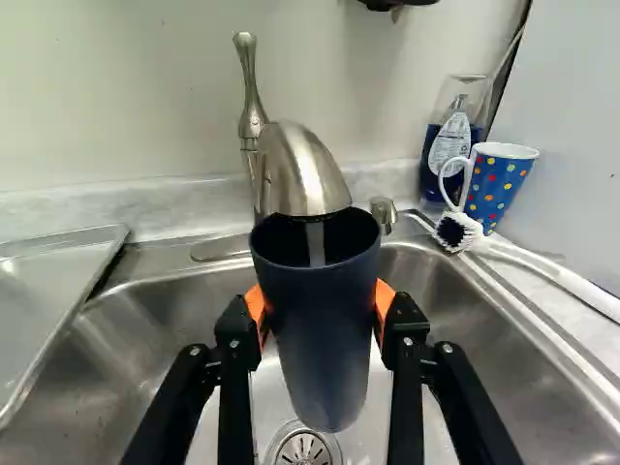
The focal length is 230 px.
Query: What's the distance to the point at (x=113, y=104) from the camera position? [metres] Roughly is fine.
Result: It's about 0.33 metres away.
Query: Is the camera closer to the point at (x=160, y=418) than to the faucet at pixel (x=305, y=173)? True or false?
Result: true
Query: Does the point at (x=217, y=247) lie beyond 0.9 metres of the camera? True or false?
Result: false
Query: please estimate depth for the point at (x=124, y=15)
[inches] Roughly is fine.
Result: Depth: 11 inches.
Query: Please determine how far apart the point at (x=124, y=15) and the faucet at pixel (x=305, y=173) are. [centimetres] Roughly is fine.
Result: ~37 centimetres
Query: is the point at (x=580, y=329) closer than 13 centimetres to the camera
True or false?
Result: false
